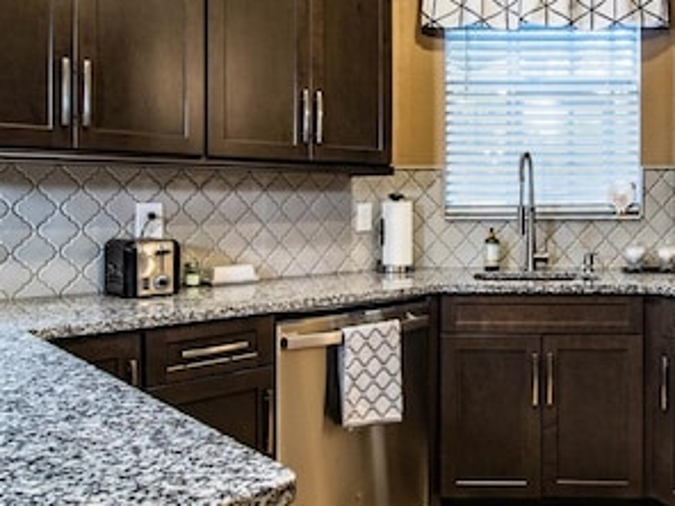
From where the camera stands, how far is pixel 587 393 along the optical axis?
272 cm

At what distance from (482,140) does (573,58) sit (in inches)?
22.8

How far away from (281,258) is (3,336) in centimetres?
136

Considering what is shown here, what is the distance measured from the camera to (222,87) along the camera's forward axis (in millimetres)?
2642

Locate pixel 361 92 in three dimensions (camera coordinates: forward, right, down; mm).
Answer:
(2959, 108, -658)

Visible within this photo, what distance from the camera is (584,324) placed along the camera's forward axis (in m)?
2.70

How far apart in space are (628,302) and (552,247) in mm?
677

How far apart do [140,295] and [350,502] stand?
102cm

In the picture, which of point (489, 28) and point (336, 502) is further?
point (489, 28)

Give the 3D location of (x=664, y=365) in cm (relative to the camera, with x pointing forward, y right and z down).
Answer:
(258, 123, 43)

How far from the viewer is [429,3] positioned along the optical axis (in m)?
3.20

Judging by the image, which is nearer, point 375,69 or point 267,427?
point 267,427

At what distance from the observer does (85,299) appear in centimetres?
264

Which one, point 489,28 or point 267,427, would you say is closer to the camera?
point 267,427

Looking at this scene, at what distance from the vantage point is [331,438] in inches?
102

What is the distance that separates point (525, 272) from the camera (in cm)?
315

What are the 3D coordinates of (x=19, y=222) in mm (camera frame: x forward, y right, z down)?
(2657, -1032, -111)

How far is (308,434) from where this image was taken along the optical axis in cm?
255

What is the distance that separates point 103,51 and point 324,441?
146 centimetres

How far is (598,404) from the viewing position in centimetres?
271

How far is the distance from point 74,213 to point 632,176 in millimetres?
2332
